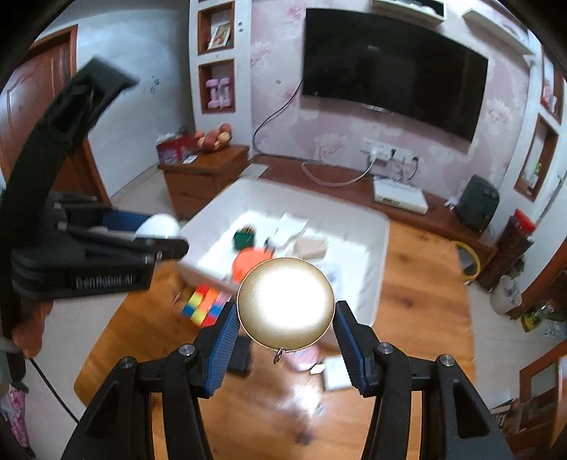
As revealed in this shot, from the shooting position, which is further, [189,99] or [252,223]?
[189,99]

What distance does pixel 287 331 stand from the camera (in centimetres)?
10.5

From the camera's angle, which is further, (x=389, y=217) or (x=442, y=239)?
(x=389, y=217)

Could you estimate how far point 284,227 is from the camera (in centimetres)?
43.5

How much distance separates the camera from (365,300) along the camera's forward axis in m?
0.308

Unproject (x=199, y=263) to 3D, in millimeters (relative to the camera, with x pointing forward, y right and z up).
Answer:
(386, -163, -25)

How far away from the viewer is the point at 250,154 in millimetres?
1388

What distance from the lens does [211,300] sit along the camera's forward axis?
27.9 cm

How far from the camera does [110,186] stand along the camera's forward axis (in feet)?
5.340

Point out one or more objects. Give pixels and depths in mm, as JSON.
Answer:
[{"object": "round gold tin", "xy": [286, 304], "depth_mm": 109}, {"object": "coloured cube", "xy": [203, 305], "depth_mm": 274}]

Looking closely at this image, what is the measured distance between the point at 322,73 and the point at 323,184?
67.0cm

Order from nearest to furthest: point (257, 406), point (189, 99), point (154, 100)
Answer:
point (257, 406), point (154, 100), point (189, 99)

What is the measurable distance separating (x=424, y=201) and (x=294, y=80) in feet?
3.428

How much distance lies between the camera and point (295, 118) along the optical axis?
3.977 ft

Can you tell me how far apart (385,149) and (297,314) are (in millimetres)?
1382

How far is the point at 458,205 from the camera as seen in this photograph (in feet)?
3.518

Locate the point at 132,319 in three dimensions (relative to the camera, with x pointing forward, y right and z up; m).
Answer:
(0.295, -0.268, -0.121)

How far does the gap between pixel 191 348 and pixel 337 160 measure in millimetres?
1452
